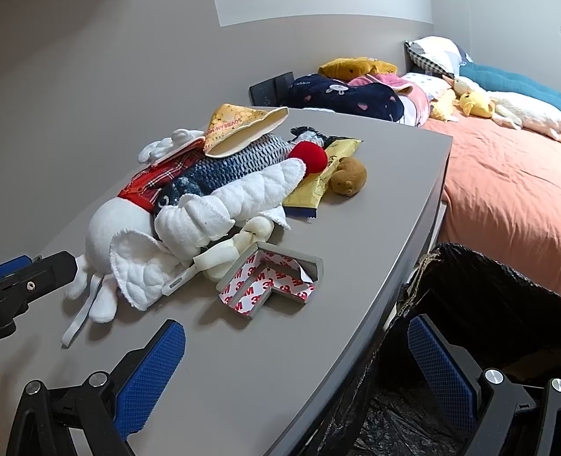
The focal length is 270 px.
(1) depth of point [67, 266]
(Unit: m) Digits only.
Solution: 0.124
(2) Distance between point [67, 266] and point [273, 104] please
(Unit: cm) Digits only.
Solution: 69.5
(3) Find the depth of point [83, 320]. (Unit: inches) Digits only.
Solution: 8.5
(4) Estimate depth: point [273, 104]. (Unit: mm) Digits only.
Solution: 706
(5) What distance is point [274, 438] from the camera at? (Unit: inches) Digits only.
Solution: 5.2
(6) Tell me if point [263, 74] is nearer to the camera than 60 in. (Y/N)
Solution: Y
